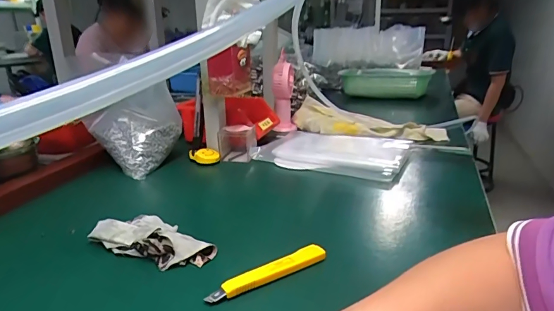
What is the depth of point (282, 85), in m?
0.884
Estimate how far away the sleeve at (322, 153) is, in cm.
73.3
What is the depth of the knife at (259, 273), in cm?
38.8
